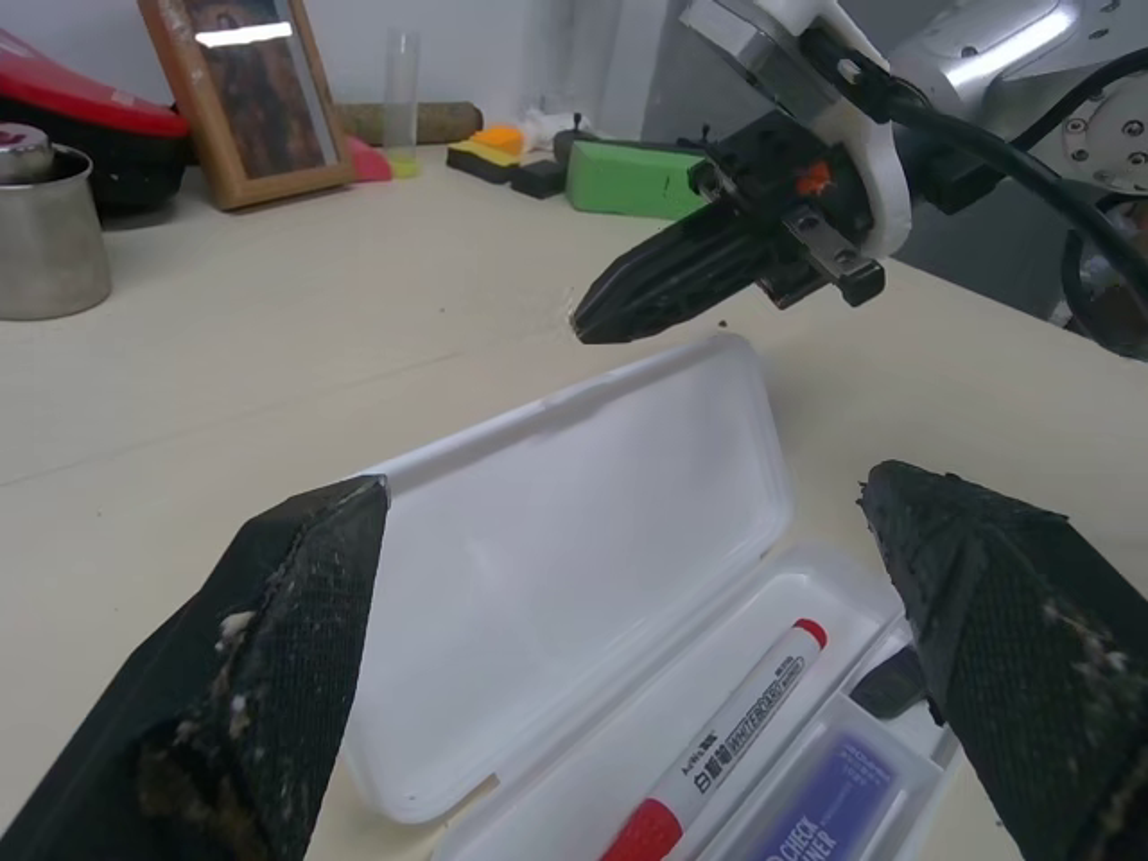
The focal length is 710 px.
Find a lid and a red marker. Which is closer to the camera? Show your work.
Lid: pixel (567, 539), depth ≈ 21.8 cm
Red marker: pixel (684, 790), depth ≈ 19.6 cm
Depths: 19.6 < 21.8
Closer to the camera: red marker
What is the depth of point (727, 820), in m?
0.197
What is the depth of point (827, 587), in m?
0.285
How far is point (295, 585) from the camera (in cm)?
6.9
